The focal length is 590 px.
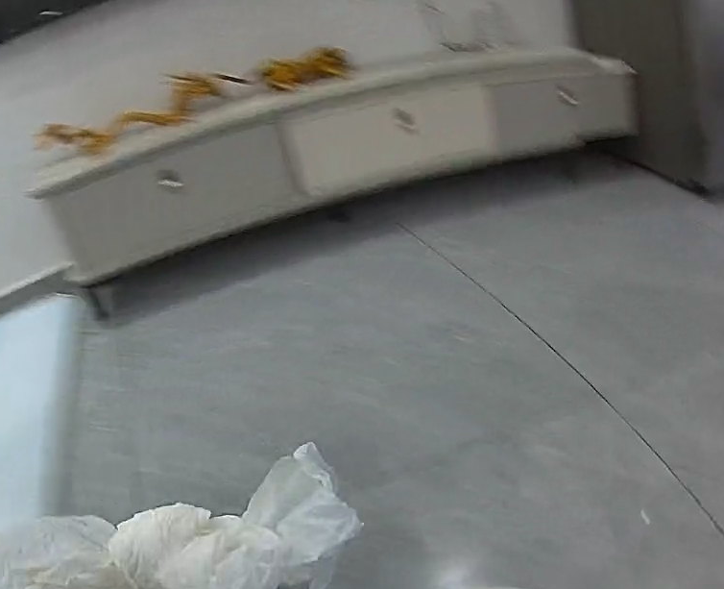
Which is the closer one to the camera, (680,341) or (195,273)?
(680,341)

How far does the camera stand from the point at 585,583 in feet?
2.137

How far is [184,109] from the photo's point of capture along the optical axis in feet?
4.989

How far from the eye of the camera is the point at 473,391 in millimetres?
1007

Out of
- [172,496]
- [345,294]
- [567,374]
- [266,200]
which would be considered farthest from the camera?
[266,200]

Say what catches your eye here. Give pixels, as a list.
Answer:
- crumpled white plastic bag (187, 549)

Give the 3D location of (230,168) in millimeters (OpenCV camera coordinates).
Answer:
(-312, -328, 1464)

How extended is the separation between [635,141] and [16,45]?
1.913 metres

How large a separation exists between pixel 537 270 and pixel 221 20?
107.1 centimetres

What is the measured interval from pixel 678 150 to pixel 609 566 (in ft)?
4.953

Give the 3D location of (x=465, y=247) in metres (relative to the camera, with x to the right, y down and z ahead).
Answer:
(0.264, -0.128, 1.502)

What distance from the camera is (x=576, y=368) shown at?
3.376ft

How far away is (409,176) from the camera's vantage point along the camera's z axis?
1.656 metres

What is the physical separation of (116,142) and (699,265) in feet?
4.936

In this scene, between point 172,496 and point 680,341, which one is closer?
point 172,496

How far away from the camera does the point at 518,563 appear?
69.2 centimetres

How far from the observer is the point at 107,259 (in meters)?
1.420

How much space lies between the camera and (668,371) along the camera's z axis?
3.276ft
